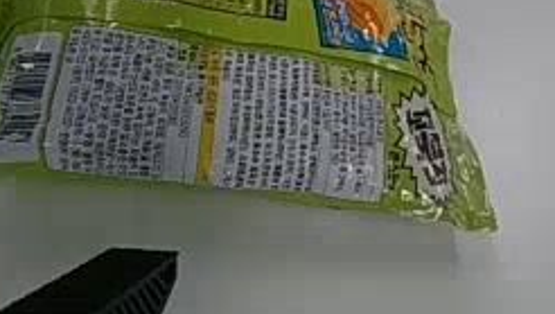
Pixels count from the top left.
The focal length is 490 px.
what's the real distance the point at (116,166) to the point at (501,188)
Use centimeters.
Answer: 19.6
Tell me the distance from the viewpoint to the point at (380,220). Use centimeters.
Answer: 24.0
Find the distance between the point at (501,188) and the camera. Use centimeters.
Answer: 26.1
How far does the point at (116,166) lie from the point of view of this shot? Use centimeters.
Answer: 20.5
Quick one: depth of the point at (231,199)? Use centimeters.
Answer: 23.4
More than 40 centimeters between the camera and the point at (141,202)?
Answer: no
